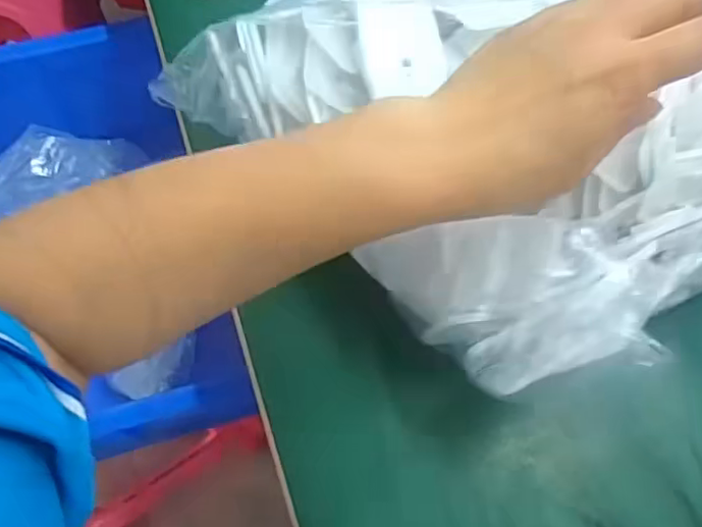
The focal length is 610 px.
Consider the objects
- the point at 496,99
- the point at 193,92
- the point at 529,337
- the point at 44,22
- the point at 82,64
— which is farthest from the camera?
the point at 44,22

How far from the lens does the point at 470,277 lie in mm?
303

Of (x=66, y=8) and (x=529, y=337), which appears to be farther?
(x=66, y=8)

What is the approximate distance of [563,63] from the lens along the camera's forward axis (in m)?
0.231

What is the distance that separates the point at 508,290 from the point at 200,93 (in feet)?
0.656

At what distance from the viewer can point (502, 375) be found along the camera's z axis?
28.6 centimetres

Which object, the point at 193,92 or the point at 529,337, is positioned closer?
the point at 529,337

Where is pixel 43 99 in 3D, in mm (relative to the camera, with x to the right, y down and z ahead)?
(-339, -178, 686)

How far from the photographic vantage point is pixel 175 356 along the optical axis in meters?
0.607

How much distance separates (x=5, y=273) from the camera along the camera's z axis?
230mm

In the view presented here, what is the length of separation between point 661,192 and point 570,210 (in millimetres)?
48

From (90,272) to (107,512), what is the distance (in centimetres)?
78.1

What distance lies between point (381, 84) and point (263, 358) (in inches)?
6.61

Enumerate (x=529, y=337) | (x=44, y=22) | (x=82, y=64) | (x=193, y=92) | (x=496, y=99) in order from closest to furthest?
1. (x=496, y=99)
2. (x=529, y=337)
3. (x=193, y=92)
4. (x=82, y=64)
5. (x=44, y=22)

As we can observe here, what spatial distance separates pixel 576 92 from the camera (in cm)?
22.7

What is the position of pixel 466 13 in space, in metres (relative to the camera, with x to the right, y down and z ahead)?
(0.063, -0.135, 0.346)

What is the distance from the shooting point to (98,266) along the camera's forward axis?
0.231m

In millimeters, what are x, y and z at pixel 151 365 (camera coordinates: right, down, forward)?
(-197, 102, 594)

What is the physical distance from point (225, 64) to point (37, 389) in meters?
0.200

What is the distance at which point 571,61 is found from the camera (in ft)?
0.753

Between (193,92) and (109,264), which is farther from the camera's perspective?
(193,92)

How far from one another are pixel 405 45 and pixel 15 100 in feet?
1.746

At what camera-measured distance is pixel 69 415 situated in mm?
208
